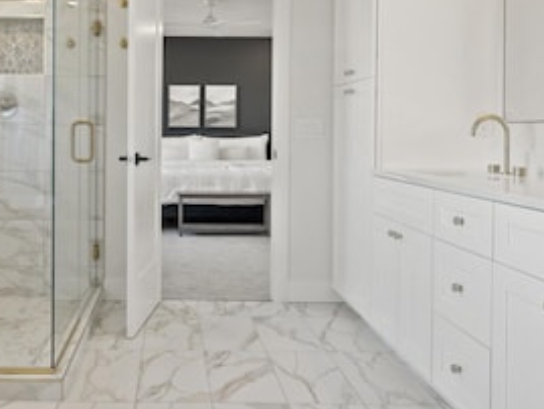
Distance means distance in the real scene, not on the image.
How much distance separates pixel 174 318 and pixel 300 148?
127cm

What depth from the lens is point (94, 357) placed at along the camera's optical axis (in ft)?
10.00

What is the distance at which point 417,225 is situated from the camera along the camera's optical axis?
278cm

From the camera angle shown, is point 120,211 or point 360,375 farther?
point 120,211

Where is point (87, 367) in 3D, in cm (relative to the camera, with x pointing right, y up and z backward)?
(-84, -73, -292)

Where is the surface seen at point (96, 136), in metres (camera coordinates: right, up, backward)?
(-1.07, 0.41, -3.79)

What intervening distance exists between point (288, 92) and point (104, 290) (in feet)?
5.49

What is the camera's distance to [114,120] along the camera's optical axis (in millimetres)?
3874

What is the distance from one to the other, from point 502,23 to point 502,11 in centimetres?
6

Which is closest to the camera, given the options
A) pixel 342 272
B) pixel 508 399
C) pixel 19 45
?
pixel 508 399

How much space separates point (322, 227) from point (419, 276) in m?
1.42

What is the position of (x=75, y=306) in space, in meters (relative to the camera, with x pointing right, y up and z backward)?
(-1.01, -0.52, -3.29)

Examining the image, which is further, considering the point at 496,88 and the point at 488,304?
the point at 496,88

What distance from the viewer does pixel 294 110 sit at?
403 centimetres

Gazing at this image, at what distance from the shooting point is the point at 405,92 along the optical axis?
323 cm

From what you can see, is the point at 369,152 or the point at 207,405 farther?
the point at 369,152

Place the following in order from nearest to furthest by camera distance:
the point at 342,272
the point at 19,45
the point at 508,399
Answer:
the point at 508,399 < the point at 19,45 < the point at 342,272

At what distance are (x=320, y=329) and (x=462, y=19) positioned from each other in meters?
1.75

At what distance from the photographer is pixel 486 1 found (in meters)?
3.27

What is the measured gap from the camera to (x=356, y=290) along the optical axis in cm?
362

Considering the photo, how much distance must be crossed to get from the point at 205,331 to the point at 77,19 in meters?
1.80

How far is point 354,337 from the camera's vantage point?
359cm

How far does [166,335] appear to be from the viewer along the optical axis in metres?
3.43
